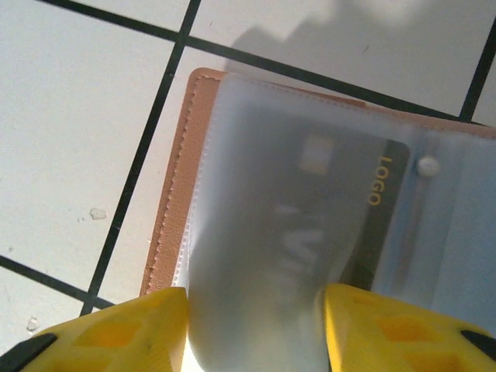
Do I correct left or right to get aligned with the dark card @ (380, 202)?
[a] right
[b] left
a

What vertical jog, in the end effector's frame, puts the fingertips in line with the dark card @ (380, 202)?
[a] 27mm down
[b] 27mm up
b

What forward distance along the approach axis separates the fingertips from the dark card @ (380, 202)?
13mm.

